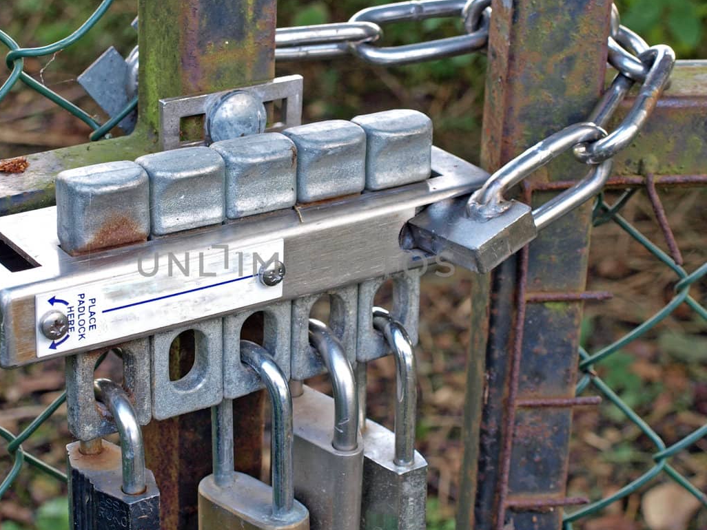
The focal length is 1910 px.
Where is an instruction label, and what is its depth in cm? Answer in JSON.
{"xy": [159, 295], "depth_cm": 79.0}
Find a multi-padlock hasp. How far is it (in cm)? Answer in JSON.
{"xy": [171, 268], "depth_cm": 79.2}
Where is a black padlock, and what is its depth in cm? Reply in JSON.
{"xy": [115, 517], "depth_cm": 81.8}
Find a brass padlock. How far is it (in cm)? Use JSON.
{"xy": [256, 511], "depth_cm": 86.6}
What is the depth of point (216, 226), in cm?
80.9
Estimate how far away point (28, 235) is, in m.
0.79
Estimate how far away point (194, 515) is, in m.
0.92
